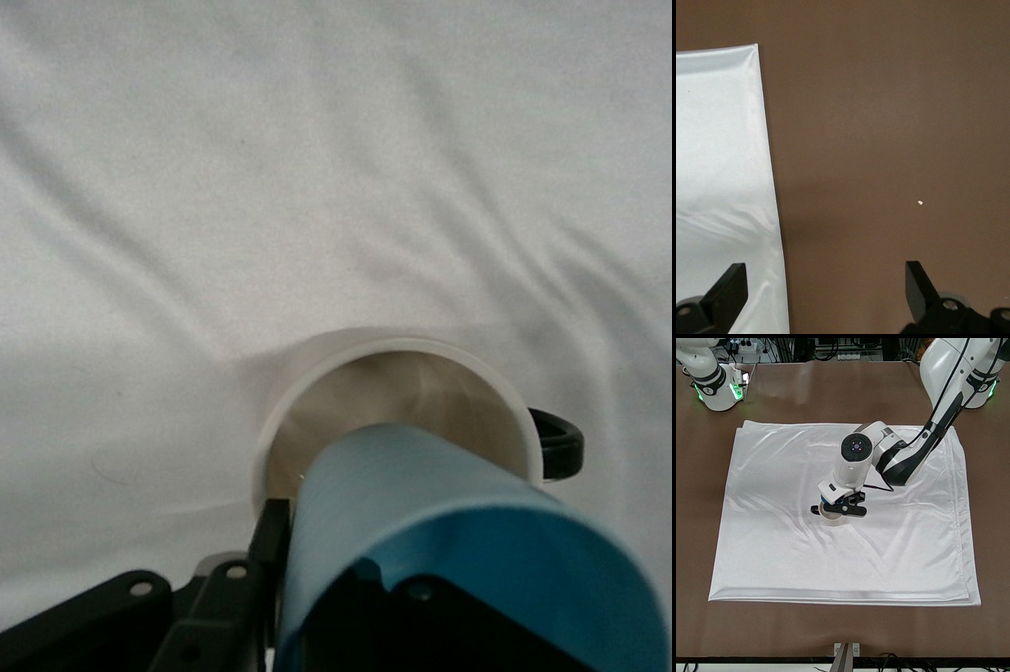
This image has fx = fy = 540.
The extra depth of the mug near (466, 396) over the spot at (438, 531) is 6.8 centimeters.
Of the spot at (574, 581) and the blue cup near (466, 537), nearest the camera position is the spot at (574, 581).
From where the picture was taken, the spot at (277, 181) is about 24.2 centimeters away.
